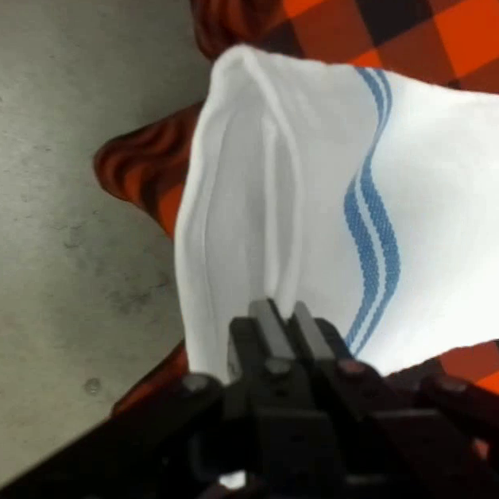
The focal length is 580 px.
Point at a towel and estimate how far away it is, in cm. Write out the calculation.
Position in the image: (435, 210)
Endpoints: (425, 84), (425, 358)
Apparent size = 358 - 84 = 274 px
Physical size ~ 9.7 cm
Depth = focal length * physical size / apparent size = 580 * 9.7 / 274 = 20.5 cm
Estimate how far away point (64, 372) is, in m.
1.17
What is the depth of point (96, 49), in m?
1.03
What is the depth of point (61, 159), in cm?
106.8
